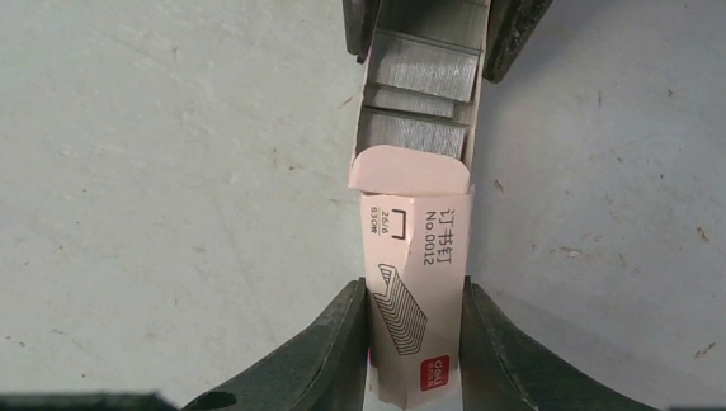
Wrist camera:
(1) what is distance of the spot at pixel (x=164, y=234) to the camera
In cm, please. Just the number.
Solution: 15.4
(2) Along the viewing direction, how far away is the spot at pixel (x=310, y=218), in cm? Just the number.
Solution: 15.2
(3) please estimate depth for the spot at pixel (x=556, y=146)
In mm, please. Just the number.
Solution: 146
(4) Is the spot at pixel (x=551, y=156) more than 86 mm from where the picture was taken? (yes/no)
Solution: Yes.
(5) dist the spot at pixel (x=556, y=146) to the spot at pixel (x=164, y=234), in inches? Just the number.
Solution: 4.3
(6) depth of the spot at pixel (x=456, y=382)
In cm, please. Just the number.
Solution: 13.7
